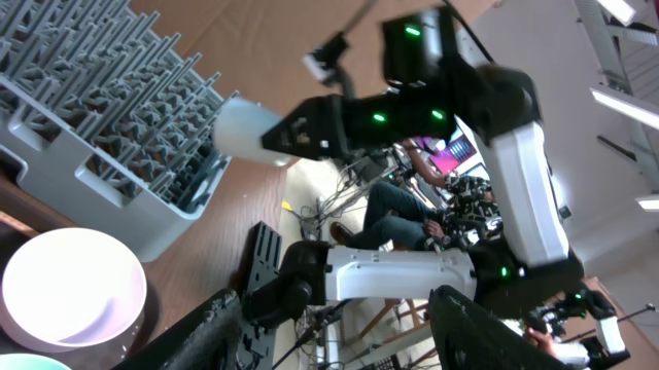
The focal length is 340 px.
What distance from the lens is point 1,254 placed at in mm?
316

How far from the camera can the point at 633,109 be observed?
11.564 feet

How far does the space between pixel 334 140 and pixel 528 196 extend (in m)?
0.222

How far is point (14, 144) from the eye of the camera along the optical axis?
0.343 meters

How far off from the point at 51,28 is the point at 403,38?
0.509 meters

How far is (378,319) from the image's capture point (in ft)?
7.261

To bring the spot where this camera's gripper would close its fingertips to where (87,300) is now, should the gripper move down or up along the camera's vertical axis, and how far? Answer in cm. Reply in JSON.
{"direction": "down", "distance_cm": 8.7}

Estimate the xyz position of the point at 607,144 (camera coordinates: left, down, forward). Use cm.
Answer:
(-332.4, -49.8, 399.8)

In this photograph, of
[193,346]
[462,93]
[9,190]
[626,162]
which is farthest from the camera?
[626,162]

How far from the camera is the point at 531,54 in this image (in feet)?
12.357

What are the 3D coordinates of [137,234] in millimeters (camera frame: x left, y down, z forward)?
(239, 61, 408)

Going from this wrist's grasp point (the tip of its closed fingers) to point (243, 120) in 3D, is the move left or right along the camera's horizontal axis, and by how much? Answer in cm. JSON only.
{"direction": "left", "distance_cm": 10.4}

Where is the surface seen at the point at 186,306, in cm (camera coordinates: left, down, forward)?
(19.4, 16.3, 44.6)

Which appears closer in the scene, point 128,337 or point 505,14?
point 128,337

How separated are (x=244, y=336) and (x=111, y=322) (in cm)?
17.2

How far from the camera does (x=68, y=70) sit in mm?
478

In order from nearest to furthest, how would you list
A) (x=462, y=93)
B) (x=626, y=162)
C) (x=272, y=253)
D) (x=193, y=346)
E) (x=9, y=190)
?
(x=193, y=346)
(x=462, y=93)
(x=9, y=190)
(x=272, y=253)
(x=626, y=162)

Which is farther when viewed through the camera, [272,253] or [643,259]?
[643,259]

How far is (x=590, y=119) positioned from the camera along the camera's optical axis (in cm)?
393.1

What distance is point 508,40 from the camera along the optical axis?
12.265 ft

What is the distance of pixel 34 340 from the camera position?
272mm

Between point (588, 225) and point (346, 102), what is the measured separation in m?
5.200

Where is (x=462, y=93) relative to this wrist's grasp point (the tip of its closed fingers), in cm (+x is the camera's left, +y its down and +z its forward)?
(-12.6, -12.2, 22.2)

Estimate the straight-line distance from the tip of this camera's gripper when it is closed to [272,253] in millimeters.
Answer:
560

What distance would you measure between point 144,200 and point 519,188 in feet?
1.375

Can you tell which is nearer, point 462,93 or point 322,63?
point 462,93

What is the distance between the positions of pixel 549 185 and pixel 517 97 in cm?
12.0
